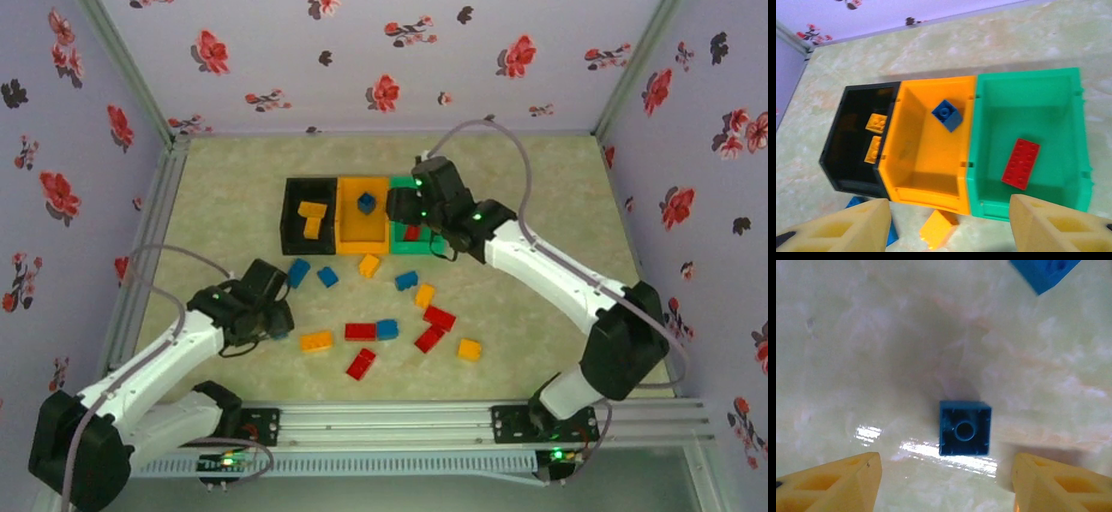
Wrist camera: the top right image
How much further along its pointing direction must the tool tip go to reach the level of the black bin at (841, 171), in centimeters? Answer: 21.8 cm.
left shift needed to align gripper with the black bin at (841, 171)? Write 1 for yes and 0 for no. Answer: 1
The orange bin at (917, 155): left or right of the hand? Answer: Left.
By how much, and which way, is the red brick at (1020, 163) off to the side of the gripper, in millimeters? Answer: Right 97 mm.
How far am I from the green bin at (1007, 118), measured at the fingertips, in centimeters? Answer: 25.0 cm.
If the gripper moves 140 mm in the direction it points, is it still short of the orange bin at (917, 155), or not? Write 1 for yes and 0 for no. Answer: 1
